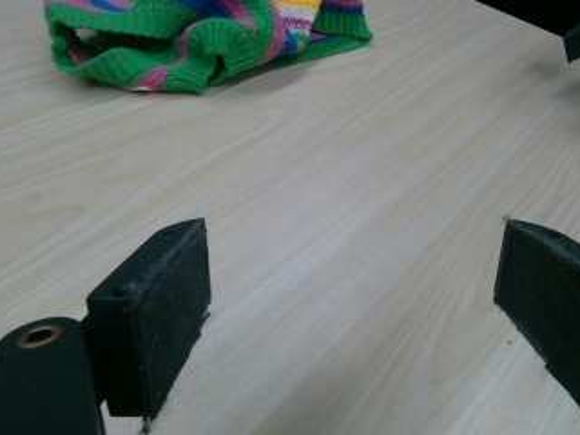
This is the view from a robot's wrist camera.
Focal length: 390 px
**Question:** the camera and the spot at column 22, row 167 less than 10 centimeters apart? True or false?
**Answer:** false

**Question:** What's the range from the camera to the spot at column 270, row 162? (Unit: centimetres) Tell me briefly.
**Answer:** Close to 22.8 centimeters.

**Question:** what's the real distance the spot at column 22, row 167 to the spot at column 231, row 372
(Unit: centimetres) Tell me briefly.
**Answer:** I'd say 15.4 centimeters.

